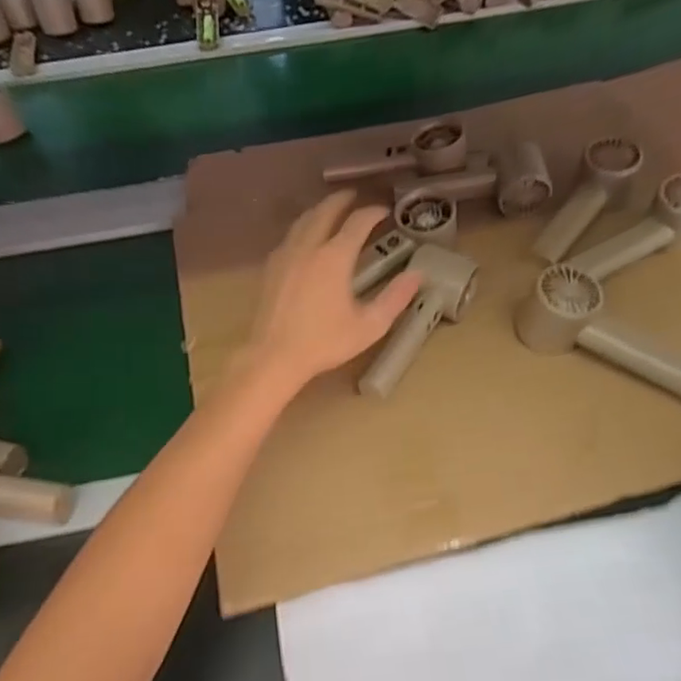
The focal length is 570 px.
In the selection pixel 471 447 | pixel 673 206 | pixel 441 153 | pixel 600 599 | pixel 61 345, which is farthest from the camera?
pixel 61 345

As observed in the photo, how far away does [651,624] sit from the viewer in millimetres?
368

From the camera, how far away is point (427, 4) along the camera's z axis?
0.864 m

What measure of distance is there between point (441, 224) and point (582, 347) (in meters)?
0.166

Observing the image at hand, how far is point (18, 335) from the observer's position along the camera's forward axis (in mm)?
642

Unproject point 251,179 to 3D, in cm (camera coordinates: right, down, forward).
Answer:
(-10.4, -18.8, 66.2)

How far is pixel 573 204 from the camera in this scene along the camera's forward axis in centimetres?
55.3

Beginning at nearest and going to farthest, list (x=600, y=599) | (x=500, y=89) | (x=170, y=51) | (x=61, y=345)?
(x=600, y=599) < (x=61, y=345) < (x=170, y=51) < (x=500, y=89)

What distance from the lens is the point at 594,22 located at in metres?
1.037

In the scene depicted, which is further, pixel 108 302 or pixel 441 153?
pixel 108 302

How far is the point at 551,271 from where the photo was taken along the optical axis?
1.542 ft

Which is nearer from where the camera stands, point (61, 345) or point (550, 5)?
point (61, 345)

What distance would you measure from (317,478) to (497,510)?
5.51 inches

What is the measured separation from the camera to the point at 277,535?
0.430m

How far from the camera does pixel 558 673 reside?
366mm

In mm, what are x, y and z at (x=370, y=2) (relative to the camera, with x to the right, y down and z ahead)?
(45, -515, 862)

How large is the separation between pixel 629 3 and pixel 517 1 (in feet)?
0.971

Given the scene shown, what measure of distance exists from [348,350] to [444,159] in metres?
0.313

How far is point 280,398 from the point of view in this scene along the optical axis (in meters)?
0.357

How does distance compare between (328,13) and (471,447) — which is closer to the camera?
(471,447)

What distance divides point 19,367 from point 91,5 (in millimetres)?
644

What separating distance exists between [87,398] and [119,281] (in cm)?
14.9

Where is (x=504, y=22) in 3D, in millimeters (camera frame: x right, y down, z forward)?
(283, -547, 973)
